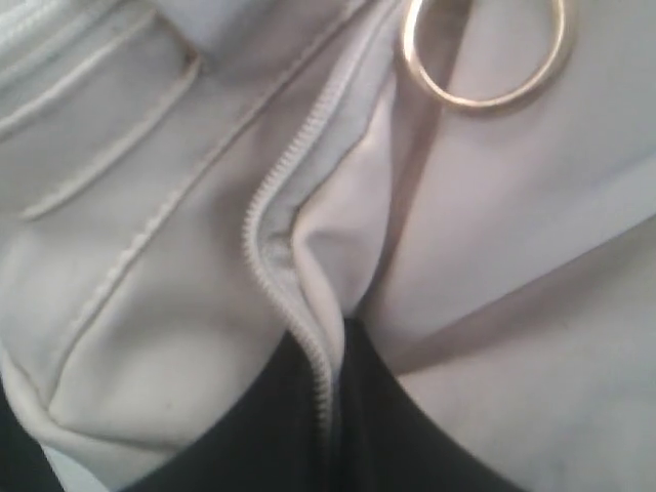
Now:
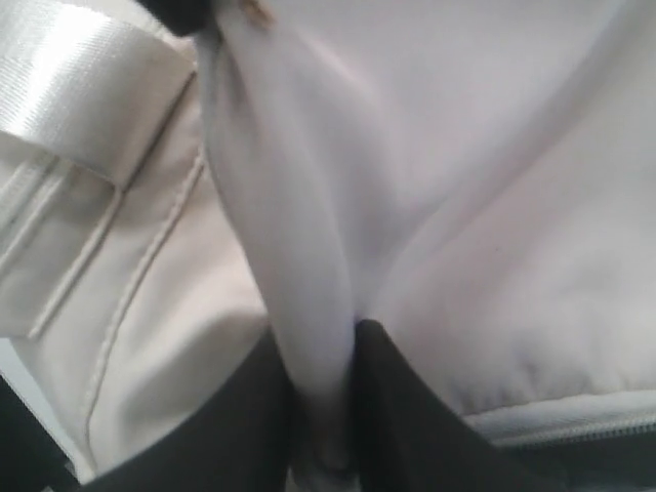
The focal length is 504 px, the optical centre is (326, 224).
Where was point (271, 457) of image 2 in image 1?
on the gripper
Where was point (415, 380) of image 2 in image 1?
on the gripper
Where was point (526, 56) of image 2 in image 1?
out of view
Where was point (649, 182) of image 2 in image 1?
out of view
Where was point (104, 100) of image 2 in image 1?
out of view
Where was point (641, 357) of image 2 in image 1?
out of view
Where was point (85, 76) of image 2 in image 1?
out of view
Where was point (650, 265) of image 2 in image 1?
out of view
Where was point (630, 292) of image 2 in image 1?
out of view
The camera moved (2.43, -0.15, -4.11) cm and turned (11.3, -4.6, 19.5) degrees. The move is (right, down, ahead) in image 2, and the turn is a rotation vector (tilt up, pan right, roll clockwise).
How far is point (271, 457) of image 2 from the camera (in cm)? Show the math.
Same point in image 1: it moves with the camera, so can't triangulate
Depth by eye ≈ 7.3 cm
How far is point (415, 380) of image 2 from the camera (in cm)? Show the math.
Same point in image 1: it moves with the camera, so can't triangulate
Depth by eye ≈ 9.0 cm
